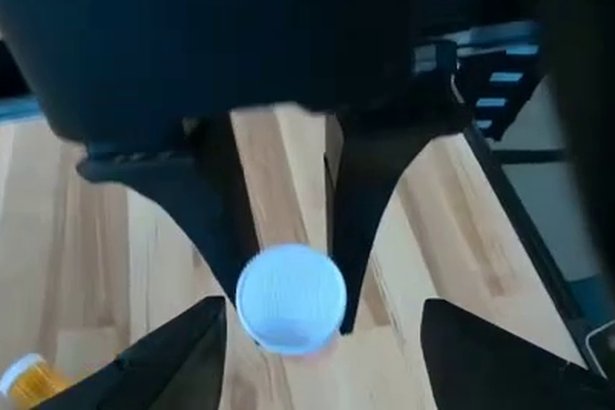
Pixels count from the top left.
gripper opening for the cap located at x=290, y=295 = 26 mm
